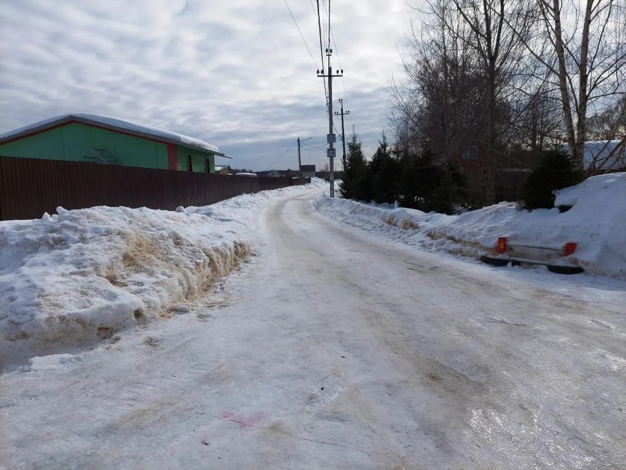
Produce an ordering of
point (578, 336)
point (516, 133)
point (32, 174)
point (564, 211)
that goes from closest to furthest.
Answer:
point (578, 336), point (564, 211), point (32, 174), point (516, 133)

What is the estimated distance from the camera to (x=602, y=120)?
41.5ft

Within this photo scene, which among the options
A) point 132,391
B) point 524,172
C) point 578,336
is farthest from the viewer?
point 524,172

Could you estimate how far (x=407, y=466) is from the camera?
8.22 feet

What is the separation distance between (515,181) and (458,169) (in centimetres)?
469

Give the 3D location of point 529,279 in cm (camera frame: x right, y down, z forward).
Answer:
(382, 78, 713)

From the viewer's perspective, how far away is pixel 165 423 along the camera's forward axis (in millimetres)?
2955

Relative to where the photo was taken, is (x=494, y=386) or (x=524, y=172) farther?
(x=524, y=172)

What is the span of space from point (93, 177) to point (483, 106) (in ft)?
48.9

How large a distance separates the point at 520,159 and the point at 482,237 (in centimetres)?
914

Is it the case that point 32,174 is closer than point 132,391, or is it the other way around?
point 132,391

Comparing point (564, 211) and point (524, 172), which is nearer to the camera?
point (564, 211)

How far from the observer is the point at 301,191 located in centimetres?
5644

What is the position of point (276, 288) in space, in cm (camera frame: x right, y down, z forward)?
(-60, 89, 673)

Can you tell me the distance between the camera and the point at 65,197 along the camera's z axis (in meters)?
11.4

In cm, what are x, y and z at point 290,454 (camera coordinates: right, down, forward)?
(-15, 141, 260)

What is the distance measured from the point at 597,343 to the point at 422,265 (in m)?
4.38

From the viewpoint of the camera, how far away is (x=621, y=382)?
3.45 metres

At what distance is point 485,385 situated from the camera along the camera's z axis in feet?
11.4

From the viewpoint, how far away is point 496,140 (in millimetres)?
16516

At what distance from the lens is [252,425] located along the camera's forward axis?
291 cm

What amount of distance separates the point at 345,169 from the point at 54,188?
21497 millimetres

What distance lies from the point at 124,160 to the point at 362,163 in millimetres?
14733
